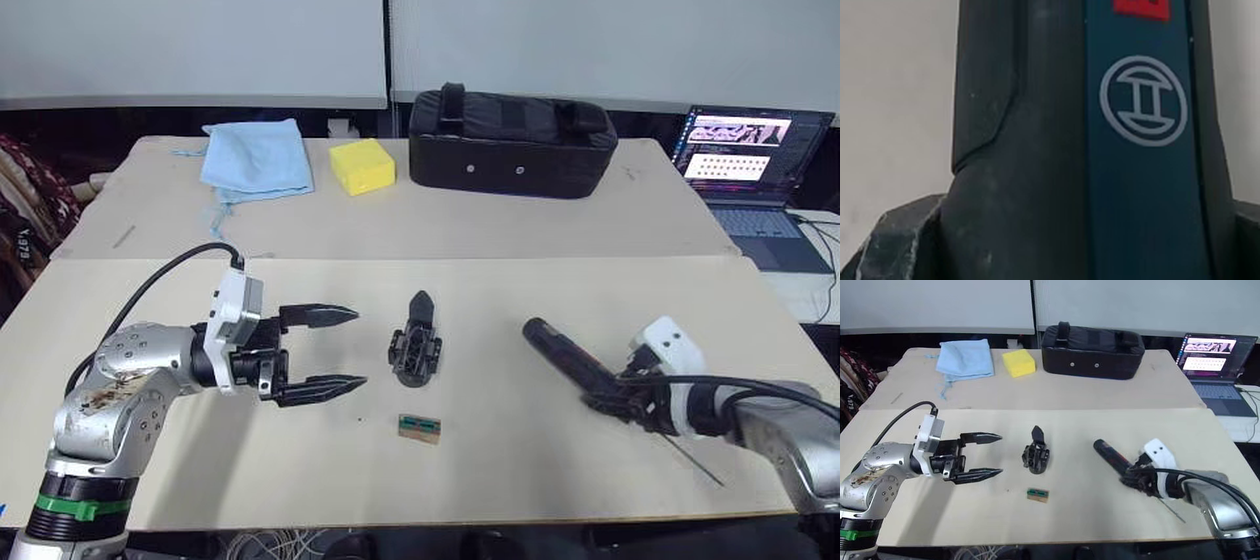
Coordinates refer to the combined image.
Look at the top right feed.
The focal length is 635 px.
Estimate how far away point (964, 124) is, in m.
0.084
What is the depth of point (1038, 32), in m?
0.081
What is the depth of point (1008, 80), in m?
0.081
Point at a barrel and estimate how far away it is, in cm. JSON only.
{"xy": [1138, 2], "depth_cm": 8.2}
